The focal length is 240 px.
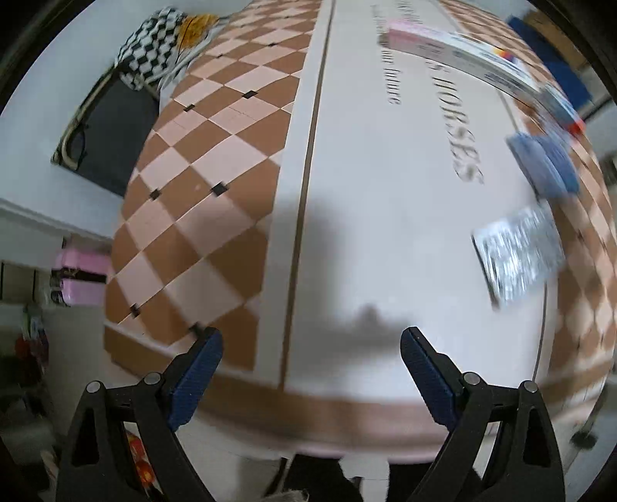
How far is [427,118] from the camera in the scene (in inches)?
6.80

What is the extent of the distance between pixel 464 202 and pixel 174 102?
1.193 feet

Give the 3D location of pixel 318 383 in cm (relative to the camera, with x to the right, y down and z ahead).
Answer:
(0.6, 8.6, 15.1)

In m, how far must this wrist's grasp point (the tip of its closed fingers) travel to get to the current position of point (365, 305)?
0.046

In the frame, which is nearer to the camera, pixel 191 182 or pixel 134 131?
pixel 191 182

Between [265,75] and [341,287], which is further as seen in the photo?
[265,75]

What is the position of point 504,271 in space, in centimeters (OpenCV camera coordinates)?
(15.5, 0.8, 14.2)

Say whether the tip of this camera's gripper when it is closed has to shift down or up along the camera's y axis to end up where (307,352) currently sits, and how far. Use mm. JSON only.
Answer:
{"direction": "down", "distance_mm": 28}

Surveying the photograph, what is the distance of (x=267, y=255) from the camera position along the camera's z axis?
0.564ft

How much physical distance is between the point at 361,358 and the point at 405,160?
0.155 meters

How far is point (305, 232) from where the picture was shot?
17.1 cm

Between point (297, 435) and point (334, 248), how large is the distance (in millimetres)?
149

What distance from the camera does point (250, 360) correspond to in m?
0.161

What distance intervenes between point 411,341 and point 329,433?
0.356 ft

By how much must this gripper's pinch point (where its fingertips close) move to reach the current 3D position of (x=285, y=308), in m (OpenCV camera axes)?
(-0.018, -0.002, 0.033)

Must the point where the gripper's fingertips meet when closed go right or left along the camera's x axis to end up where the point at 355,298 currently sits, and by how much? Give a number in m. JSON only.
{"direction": "right", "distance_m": 0.031}

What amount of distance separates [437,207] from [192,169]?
22.2 centimetres

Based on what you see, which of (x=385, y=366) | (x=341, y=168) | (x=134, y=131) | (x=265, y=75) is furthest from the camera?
(x=134, y=131)

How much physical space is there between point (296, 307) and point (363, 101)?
196 millimetres

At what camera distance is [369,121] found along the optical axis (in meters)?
0.180

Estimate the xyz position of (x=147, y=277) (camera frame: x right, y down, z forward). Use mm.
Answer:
(-155, 15, 187)

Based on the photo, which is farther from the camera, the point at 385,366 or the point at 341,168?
the point at 341,168

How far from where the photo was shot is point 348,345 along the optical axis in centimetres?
15.3

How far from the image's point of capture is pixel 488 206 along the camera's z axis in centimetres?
15.2

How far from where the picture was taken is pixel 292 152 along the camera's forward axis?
0.604 ft

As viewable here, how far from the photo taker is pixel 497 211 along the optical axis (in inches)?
5.90

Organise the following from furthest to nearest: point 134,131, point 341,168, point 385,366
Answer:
point 134,131 → point 341,168 → point 385,366
